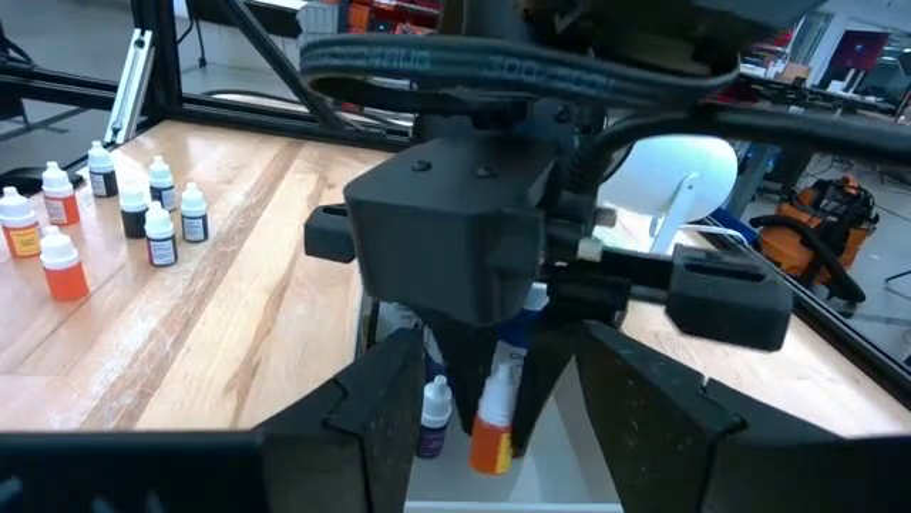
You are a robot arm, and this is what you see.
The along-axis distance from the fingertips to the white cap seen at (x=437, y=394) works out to 0.089 m.
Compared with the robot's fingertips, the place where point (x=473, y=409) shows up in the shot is lower.
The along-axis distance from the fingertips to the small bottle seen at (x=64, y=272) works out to 0.169 m.
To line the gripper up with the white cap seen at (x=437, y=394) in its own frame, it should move 0.021 m to the left and 0.083 m down.
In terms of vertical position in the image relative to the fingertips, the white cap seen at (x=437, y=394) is further down.
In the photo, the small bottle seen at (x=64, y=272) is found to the left of the gripper.
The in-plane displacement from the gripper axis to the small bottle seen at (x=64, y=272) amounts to 0.258 m to the left and 0.053 m down.
